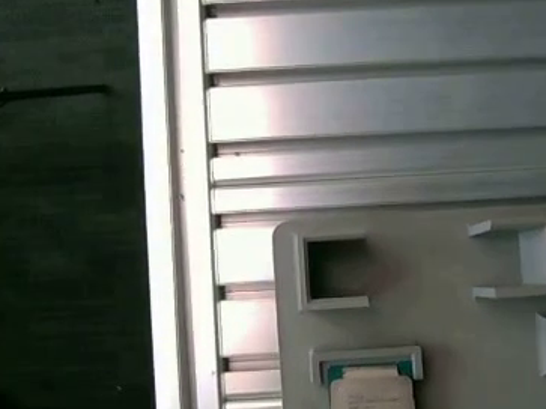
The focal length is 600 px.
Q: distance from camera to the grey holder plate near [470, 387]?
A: 12.2 in
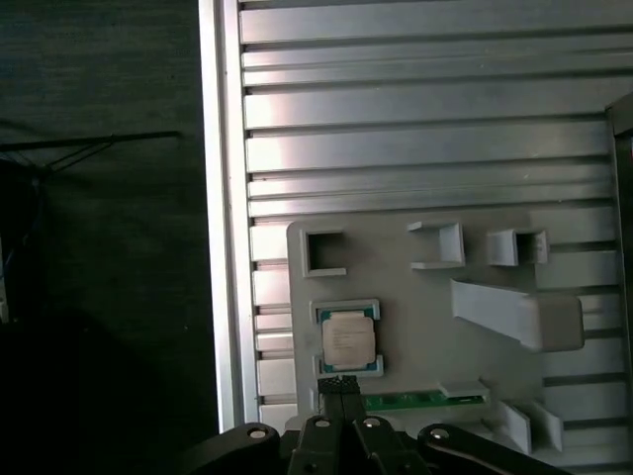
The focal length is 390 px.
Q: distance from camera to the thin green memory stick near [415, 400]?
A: 12.9 in
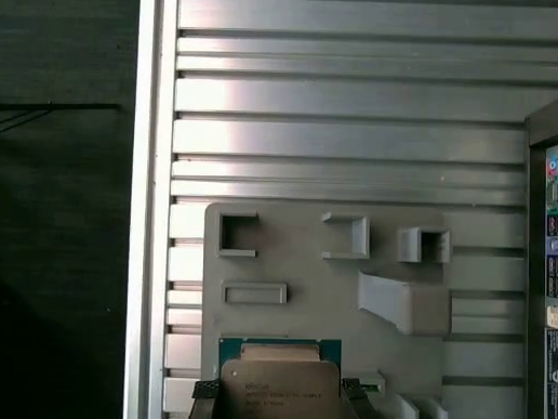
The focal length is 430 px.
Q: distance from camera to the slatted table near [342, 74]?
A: 16.4 in
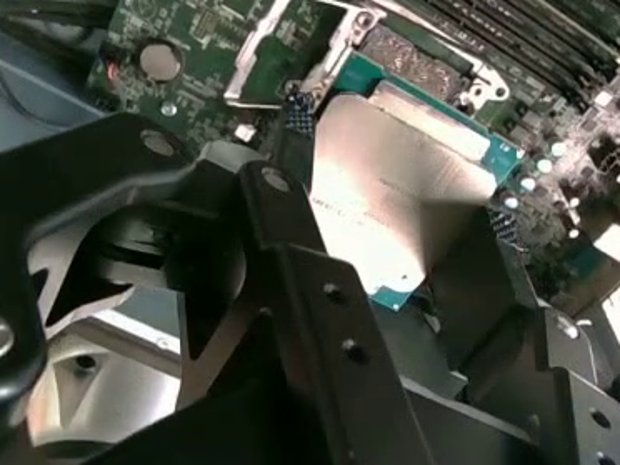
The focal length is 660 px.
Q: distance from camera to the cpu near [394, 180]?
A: 5.7 in
